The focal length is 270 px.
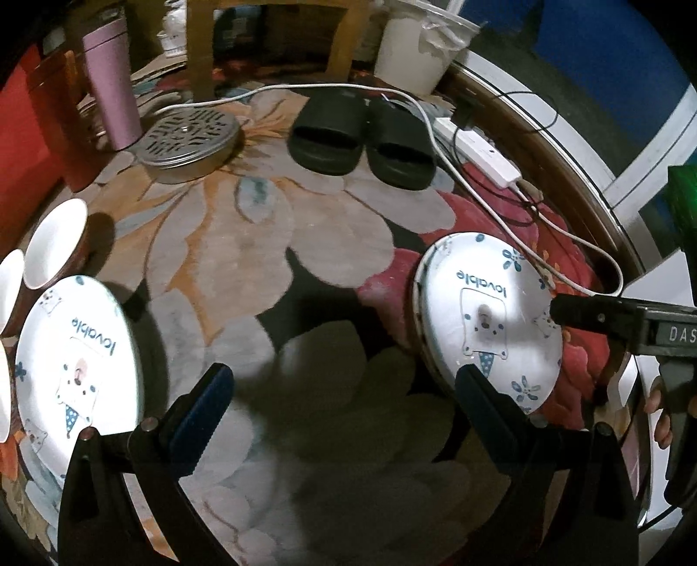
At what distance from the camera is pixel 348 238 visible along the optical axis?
269 millimetres

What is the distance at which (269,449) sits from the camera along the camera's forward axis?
172 mm

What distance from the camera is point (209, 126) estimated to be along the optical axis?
10.21 inches

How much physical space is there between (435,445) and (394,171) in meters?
0.299

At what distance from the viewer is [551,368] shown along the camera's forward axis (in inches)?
8.10

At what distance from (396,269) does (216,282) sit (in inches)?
6.79

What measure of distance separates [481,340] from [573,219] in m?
0.459

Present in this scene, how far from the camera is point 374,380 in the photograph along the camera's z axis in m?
0.213

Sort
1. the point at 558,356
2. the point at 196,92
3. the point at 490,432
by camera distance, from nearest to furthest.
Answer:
the point at 490,432 → the point at 558,356 → the point at 196,92

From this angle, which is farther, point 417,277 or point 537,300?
point 537,300

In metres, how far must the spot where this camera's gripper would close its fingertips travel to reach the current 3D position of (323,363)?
0.086

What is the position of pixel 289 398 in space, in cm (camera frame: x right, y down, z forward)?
(-4.4, 8.4, 19.3)

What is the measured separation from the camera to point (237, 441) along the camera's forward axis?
168 millimetres

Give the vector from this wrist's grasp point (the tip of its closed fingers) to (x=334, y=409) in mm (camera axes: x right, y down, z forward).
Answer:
(-10, 59, 66)

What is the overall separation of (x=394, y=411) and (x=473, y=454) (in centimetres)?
9.7

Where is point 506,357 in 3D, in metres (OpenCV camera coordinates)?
(0.159, 0.067, 0.228)

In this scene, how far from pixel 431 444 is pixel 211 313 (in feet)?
0.725

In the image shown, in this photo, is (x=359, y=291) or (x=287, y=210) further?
(x=287, y=210)

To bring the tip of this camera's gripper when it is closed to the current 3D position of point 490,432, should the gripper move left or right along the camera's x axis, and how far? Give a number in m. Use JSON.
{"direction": "right", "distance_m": 0.049}

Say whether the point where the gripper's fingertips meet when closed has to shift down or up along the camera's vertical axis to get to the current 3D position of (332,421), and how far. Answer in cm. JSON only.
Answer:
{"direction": "down", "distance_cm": 6.8}

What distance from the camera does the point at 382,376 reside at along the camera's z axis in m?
0.216

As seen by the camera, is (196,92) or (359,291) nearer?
(359,291)

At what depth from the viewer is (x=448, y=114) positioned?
1.616 ft

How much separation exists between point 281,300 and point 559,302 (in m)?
0.209

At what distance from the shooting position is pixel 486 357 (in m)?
0.224

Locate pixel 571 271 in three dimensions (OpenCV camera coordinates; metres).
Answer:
(0.407, -0.033, 0.358)

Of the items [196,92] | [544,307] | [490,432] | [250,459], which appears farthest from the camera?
[196,92]
